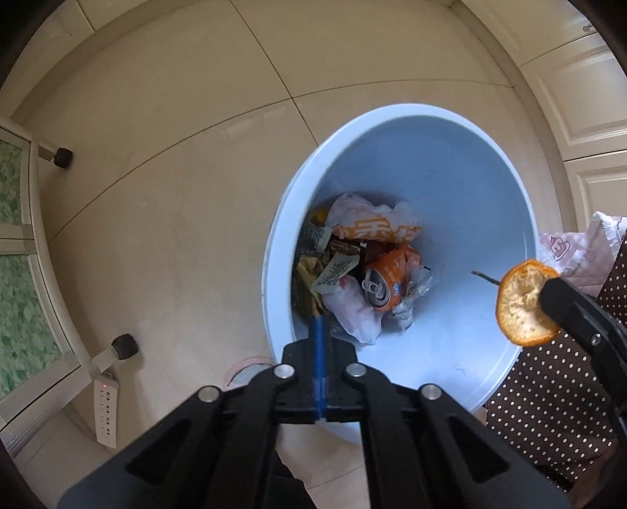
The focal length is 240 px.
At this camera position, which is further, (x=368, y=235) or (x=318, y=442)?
(x=318, y=442)

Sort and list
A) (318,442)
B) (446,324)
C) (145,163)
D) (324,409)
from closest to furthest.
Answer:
(324,409) < (446,324) < (145,163) < (318,442)

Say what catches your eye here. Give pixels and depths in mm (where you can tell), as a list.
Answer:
- light blue bin [463,165]
- white power strip [105,410]
- orange can [386,280]: 310 mm
- pink printed bag [576,250]
- peel [521,303]

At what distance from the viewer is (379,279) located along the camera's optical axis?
31.5 centimetres

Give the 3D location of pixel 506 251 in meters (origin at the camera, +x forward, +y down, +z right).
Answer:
(0.198, -0.010, 0.201)

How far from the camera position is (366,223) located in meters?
0.30

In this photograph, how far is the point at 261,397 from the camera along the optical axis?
2.61 inches

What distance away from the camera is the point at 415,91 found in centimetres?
42.2

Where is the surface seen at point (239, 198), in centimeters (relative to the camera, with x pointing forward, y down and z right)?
(35.3, -9.7, -11.8)

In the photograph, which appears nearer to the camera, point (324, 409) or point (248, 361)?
point (324, 409)

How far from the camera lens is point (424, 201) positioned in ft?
0.85

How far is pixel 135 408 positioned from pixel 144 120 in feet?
1.81

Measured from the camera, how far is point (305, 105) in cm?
36.8

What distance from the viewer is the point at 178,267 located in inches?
13.17

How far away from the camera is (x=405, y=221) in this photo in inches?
11.62

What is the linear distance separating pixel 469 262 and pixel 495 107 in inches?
27.02

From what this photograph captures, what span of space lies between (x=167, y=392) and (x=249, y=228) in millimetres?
335

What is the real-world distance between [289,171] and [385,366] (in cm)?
31.8
